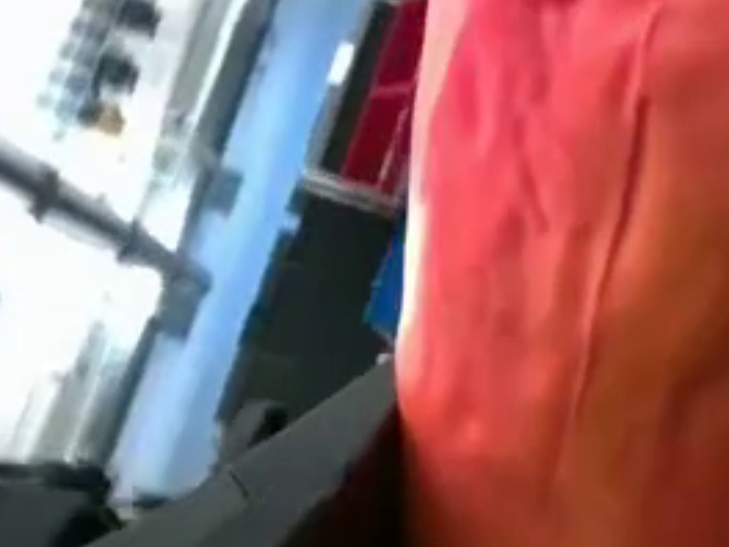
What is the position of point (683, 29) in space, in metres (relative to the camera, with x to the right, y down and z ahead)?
(0.023, -0.017, 0.060)

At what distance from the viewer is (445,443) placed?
0.080m

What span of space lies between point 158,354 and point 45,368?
1.869 feet

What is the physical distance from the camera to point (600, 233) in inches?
2.59

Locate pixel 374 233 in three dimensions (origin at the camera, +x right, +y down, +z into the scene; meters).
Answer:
(0.070, -0.210, 4.726)

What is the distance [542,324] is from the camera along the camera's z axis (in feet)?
0.231

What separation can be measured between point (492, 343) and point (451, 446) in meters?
0.011

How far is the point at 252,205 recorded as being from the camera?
15.925 feet

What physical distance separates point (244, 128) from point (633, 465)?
4.935 m

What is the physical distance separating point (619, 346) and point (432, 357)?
0.018m

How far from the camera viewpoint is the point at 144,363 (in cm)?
491.1

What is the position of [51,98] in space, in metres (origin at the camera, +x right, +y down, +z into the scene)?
(-1.268, -0.733, 3.969)

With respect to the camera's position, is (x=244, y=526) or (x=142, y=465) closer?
(x=244, y=526)

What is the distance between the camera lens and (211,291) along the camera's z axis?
15.957 feet

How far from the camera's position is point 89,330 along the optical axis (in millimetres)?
4680

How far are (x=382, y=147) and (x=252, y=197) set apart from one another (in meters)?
0.735

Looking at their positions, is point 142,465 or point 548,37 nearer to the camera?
point 548,37

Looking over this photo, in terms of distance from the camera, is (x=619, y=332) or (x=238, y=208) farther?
(x=238, y=208)

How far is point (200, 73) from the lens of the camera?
15.453ft

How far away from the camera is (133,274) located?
4836 mm

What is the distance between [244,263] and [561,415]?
480.6 centimetres
